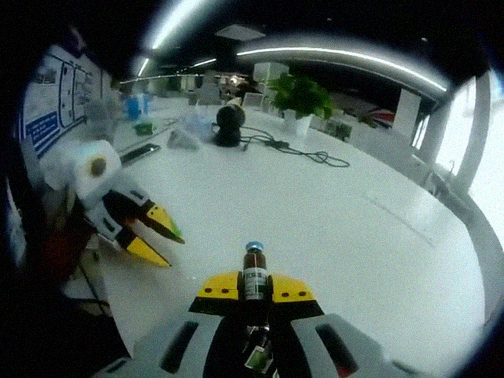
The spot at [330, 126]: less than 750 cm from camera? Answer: yep
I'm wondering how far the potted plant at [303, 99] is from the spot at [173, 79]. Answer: I get 537.4 cm.
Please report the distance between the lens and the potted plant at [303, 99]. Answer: About 66.6 cm.
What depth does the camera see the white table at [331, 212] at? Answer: The camera is 31.9 cm from the white table at [331, 212].
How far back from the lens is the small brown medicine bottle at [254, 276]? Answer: The depth is 9.5 cm.
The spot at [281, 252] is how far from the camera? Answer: Maybe 22.6 cm.
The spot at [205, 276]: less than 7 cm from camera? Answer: nope
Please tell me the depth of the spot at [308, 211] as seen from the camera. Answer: I'd say 31.2 cm.
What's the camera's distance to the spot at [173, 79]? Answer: It's 383.2 cm away.
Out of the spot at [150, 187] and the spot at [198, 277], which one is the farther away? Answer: The spot at [150, 187] lies farther out.
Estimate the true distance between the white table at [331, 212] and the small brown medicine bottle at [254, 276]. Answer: It's about 27.0 cm.
